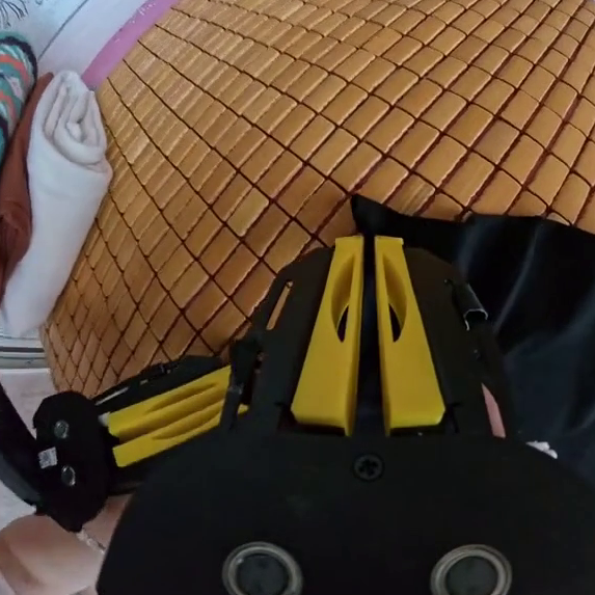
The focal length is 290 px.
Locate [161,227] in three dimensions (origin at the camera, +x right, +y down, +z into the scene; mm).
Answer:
(-141, -64, 282)

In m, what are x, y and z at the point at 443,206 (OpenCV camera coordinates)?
(0.104, -0.064, 0.182)

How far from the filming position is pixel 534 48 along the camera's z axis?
0.462 feet

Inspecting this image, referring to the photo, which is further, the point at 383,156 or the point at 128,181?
the point at 128,181

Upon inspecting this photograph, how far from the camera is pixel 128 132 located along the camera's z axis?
0.327 m

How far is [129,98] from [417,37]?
405mm

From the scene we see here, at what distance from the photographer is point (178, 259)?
0.888ft

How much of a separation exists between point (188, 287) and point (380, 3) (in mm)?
361

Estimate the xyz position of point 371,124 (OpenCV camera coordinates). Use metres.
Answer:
(0.056, -0.141, 0.204)

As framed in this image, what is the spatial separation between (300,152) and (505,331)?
0.696 ft

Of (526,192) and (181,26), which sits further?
(181,26)

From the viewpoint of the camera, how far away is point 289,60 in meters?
0.238

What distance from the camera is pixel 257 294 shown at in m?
0.237

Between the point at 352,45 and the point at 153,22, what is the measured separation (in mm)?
438

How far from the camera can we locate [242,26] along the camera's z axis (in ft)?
0.885

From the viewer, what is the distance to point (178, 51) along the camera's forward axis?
311 mm

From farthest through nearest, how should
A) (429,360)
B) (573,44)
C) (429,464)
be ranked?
(573,44)
(429,360)
(429,464)

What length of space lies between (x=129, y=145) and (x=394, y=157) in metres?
0.335

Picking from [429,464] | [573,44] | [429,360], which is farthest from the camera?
[573,44]

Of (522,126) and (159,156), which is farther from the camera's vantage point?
(159,156)

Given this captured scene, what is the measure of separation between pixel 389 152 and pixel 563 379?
216 mm

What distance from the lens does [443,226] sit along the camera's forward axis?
0.174 m

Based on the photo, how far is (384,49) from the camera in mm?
200
